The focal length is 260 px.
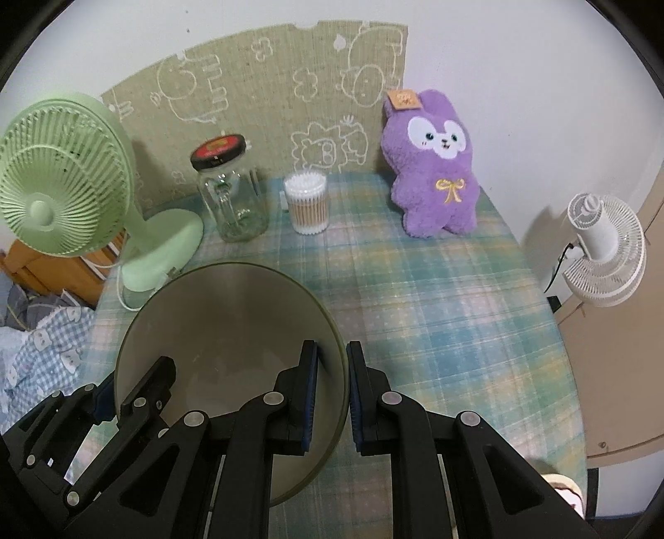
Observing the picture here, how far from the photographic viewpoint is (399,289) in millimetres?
292

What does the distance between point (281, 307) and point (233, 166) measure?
0.21 metres

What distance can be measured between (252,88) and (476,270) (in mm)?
406

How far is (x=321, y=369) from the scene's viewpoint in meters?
0.12

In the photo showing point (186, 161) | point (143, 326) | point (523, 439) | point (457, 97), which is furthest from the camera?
point (186, 161)

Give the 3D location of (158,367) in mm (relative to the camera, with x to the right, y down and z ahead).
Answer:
(-97, 47, 116)

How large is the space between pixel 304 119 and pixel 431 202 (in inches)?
8.90

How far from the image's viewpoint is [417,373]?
0.774 feet

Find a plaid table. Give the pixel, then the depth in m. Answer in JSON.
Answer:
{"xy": [436, 311], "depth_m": 0.273}

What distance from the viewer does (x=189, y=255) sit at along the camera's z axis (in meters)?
0.34

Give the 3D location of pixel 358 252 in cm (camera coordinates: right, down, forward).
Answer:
(3.6, -4.0, 32.6)

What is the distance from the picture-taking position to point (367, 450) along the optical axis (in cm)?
6.5

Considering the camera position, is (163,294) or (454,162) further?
(454,162)

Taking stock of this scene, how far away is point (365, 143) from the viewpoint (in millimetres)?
371

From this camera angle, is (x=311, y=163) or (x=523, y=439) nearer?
(x=523, y=439)

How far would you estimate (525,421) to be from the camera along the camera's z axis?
18.6cm

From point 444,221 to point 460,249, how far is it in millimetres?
47

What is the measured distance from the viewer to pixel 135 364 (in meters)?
0.11
